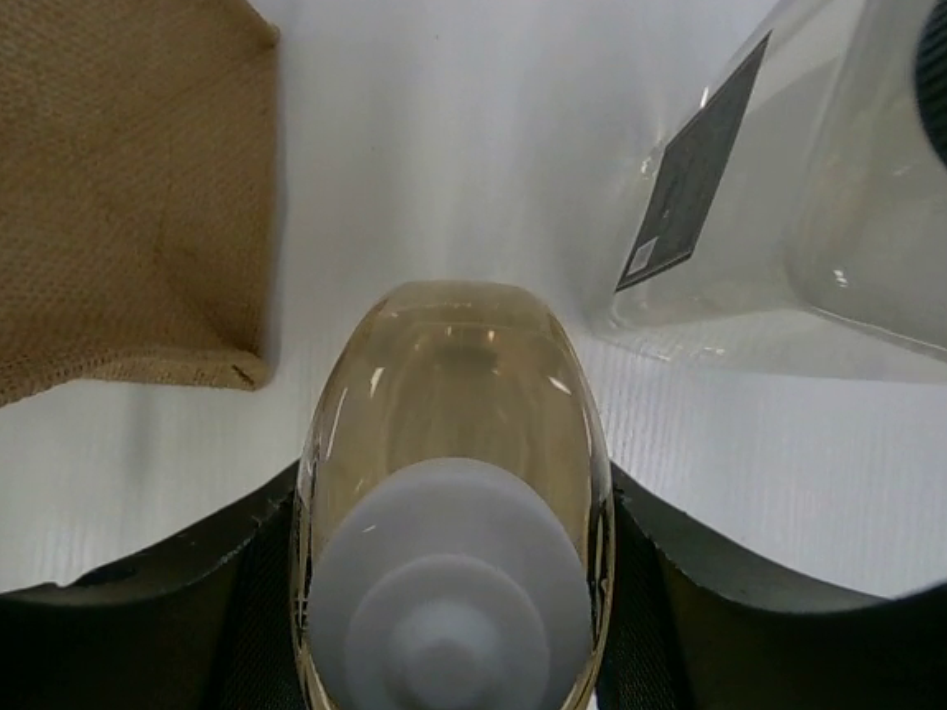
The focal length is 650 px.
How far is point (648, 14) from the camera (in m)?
0.249
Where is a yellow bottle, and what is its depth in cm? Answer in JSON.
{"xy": [455, 554], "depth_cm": 7.2}
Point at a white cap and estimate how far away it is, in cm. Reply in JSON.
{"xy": [450, 605], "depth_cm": 7.0}
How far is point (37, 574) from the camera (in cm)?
25.0
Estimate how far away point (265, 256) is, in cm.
24.1
